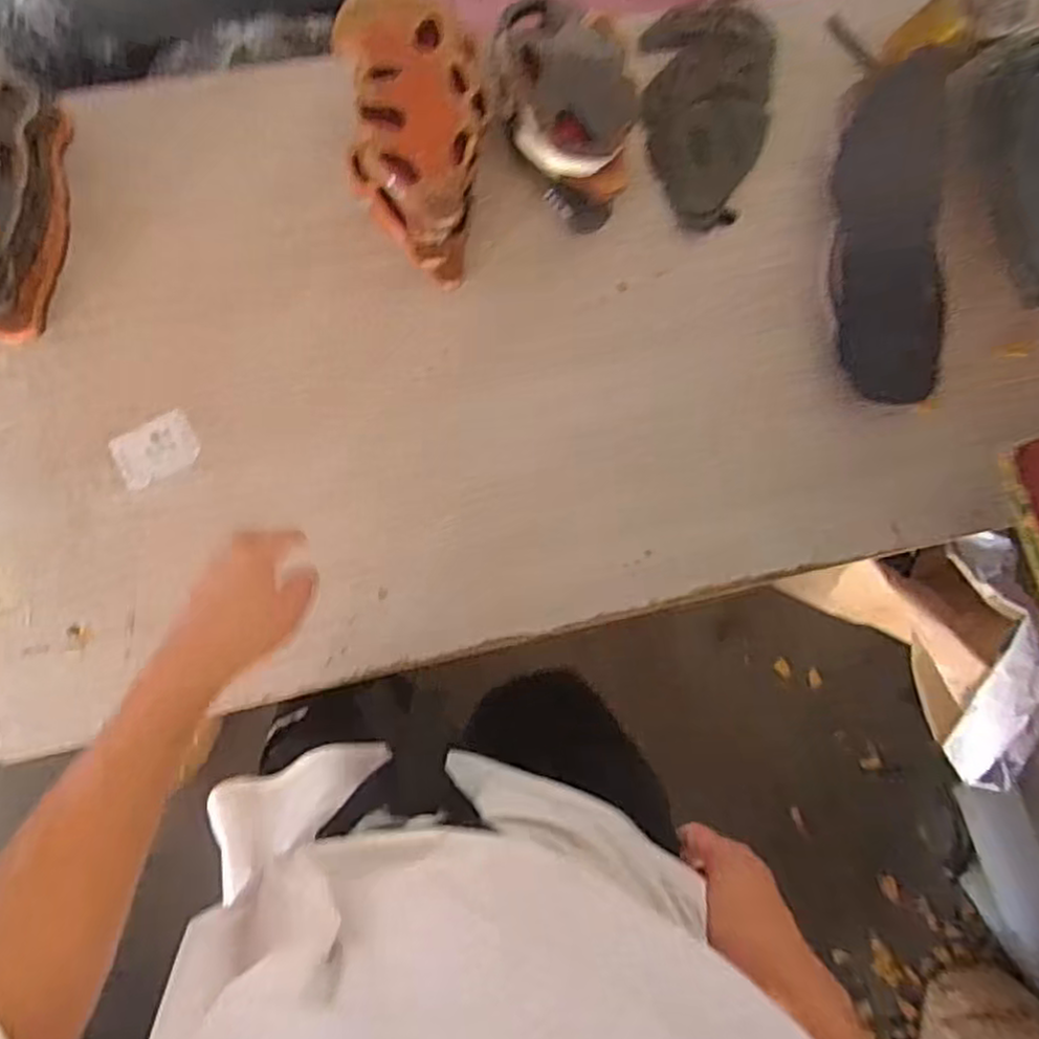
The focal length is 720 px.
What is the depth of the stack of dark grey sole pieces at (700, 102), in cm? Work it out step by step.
Edges: (705, 3), (710, 232)
True size ≈ 23.1 cm
Size in the image = sqrt((710 - 705)^2 + (232 - 3)^2) = 229 px
Depth = focal length * true size / size in the image = 720 * 23.1 / 229 = 72.6 cm
